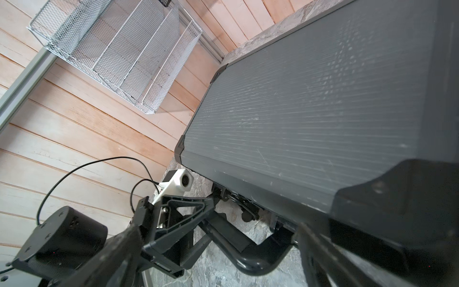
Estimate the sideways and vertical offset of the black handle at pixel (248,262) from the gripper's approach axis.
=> It's 2.4 centimetres right and 6.1 centimetres down in the gripper's frame.
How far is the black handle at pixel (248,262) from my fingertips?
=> 6.8 centimetres, roughly.
